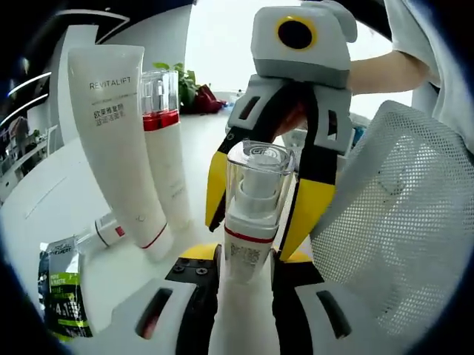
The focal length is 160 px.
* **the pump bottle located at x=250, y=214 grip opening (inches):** 1
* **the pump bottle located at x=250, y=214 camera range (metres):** 0.07
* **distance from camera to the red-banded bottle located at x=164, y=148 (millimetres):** 117
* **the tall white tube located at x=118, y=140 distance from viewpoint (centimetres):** 7
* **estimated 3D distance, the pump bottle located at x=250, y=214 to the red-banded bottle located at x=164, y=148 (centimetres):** 9
